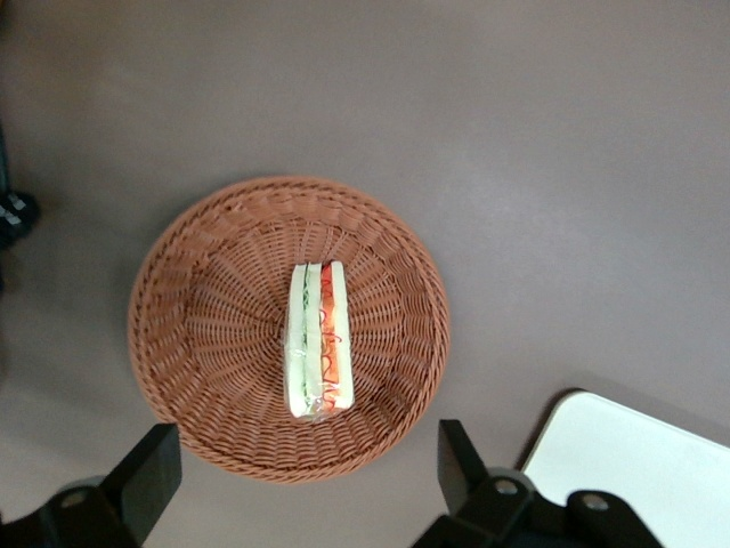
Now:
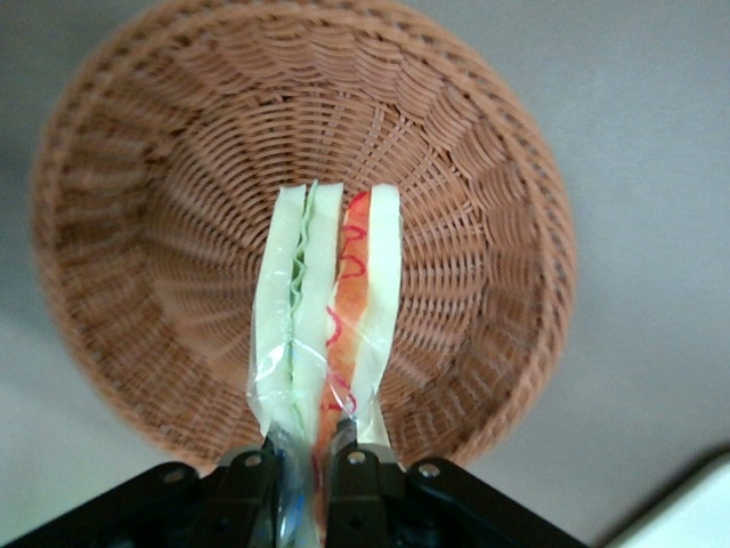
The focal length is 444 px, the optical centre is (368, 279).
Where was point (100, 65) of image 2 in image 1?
[184, 224]
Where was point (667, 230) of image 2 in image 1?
[492, 273]
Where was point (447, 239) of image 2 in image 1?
[377, 294]
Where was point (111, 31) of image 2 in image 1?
[167, 202]
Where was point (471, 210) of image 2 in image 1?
[388, 276]
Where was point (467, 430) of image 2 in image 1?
[408, 405]
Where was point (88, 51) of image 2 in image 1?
[151, 214]
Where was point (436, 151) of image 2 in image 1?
[364, 247]
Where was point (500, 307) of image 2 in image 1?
[413, 328]
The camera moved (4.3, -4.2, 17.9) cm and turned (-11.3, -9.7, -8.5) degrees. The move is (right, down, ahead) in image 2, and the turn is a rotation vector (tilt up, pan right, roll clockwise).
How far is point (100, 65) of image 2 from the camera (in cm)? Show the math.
In image 1: (184, 224)
Lens distortion: small
With the camera's turn undone = (184, 224) rotated by (11.3, 9.7, 8.5) degrees = (277, 116)
Disparity in x = 277 - 100 = 177 px
Pixels from centre = 277 - 368 = -91 px
Depth = (focal length * move right - pixels from centre * move ahead) / disparity = (444 * 4.3 - (-91) * 17.9) / 177 = (1909.2 - (-1628.9)) / 177 = 3538.1 / 177 = 20.0 cm
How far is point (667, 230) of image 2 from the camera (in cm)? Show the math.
In image 1: (492, 273)
Lens distortion: small
With the camera's turn undone = (492, 273) rotated by (11.3, 9.7, 8.5) degrees = (587, 207)
Disparity in x = 587 - 667 = -80 px
Pixels from centre = 587 - 368 = 219 px
Depth = (focal length * move right - pixels from centre * move ahead) / disparity = (444 * 4.3 - 219 * 17.9) / (-80) = (1909.2 - 3920.1) / (-80) = -2010.9 / (-80) = 25.1 cm
